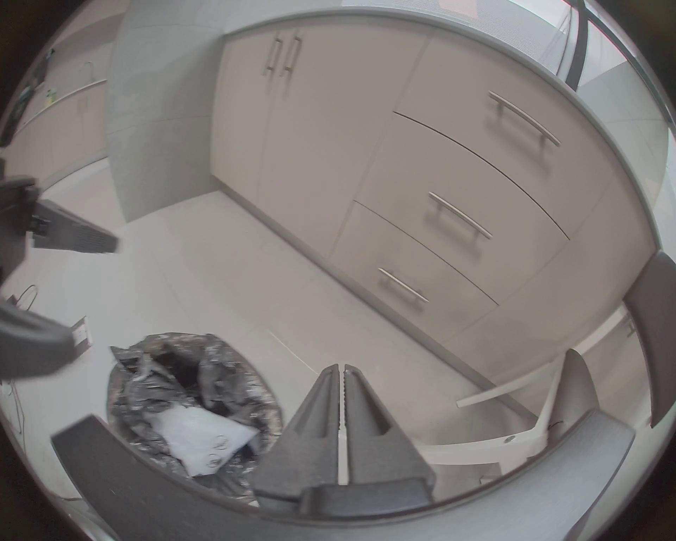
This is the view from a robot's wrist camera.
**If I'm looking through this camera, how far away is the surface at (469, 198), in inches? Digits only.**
11.8

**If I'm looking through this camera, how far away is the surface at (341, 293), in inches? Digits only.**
26.4

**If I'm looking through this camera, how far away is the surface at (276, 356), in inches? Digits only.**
17.5

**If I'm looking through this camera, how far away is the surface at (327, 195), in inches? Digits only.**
18.7

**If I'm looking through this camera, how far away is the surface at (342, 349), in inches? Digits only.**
20.6

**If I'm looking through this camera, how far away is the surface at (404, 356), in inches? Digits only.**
22.5

